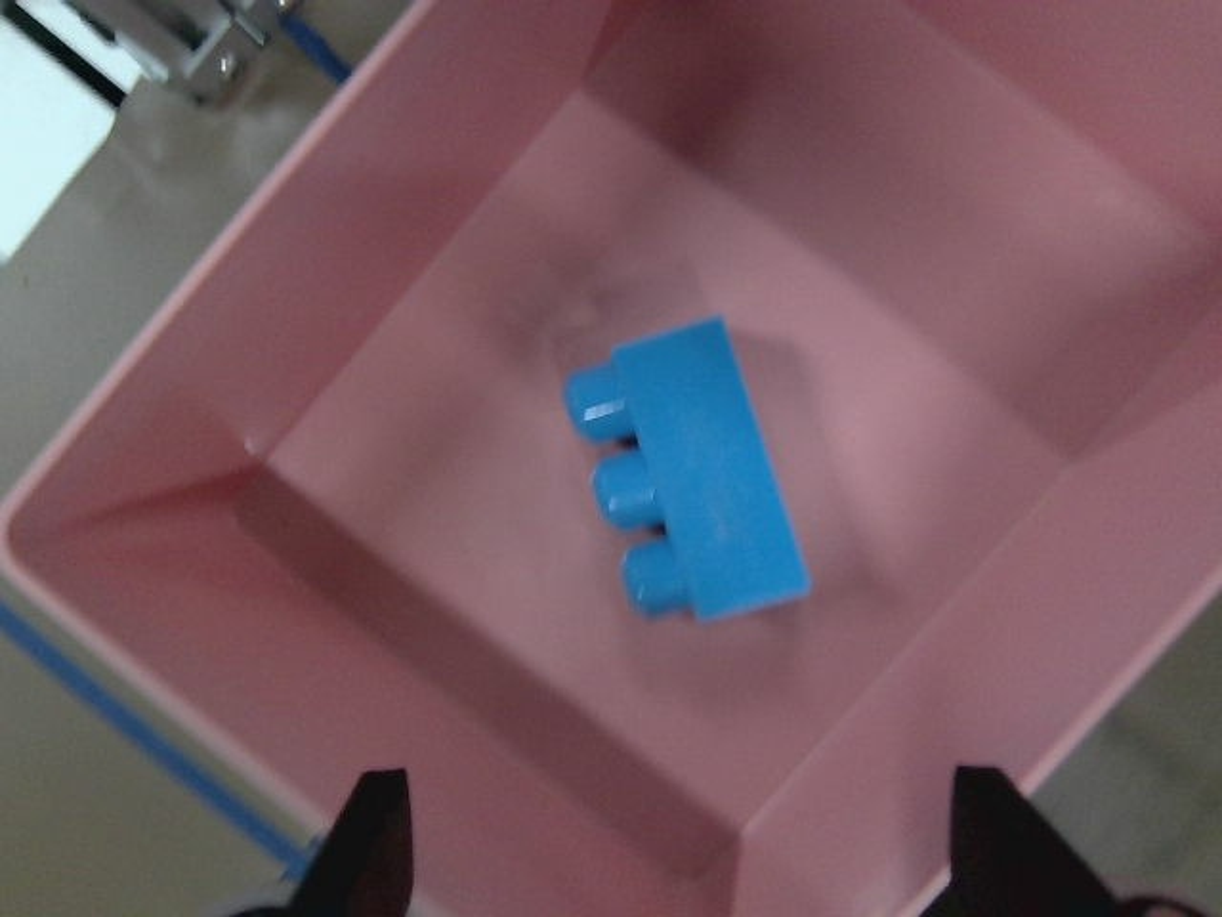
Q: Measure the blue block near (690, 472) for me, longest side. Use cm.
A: 9.2 cm.
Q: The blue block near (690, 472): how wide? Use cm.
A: 5.7 cm.
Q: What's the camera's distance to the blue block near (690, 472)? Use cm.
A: 28.3 cm.
